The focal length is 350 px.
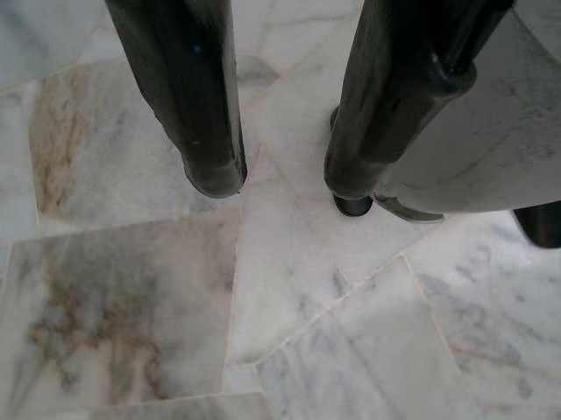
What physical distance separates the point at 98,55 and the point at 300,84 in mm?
387

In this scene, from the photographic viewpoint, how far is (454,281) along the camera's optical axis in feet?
1.915

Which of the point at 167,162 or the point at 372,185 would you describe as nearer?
the point at 372,185

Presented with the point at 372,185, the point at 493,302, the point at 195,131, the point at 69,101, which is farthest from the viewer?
the point at 69,101

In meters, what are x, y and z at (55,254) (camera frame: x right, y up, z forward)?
(-0.416, -0.084, 0.633)

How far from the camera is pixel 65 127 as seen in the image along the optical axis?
0.649 metres

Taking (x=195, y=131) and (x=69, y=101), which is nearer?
(x=195, y=131)

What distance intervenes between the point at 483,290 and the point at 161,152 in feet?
1.992

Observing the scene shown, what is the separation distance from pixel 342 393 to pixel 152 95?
0.633m

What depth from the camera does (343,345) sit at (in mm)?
589

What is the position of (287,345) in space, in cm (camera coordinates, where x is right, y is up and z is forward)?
(0.8, -23.5, 59.5)

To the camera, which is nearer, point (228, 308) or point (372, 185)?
point (372, 185)

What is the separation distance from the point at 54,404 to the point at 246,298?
393 mm

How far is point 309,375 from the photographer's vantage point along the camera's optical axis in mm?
590

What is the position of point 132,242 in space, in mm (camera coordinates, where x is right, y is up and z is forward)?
(-269, -62, 624)

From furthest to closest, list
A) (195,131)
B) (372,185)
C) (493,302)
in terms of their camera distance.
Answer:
1. (493,302)
2. (372,185)
3. (195,131)

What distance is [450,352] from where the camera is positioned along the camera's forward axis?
577mm

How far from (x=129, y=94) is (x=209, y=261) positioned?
1.125 ft

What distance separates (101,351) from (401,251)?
0.555 meters

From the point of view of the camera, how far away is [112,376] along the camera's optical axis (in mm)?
612

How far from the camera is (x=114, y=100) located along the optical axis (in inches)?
25.40

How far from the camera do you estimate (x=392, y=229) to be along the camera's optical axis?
594mm

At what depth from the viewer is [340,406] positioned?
58.4cm
